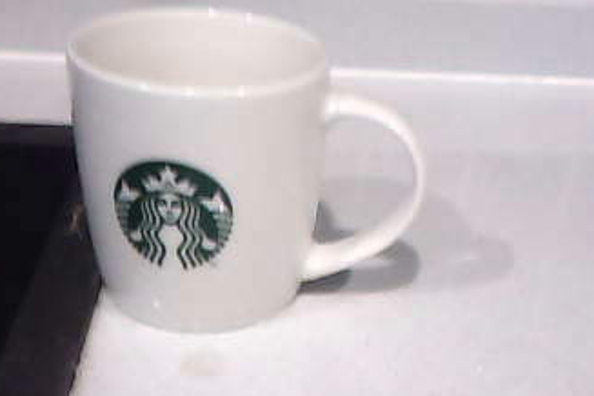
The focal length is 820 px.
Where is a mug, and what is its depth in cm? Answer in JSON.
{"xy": [202, 168], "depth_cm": 25.6}
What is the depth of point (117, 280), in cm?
29.3
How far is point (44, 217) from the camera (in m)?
0.41
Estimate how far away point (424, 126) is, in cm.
47.2
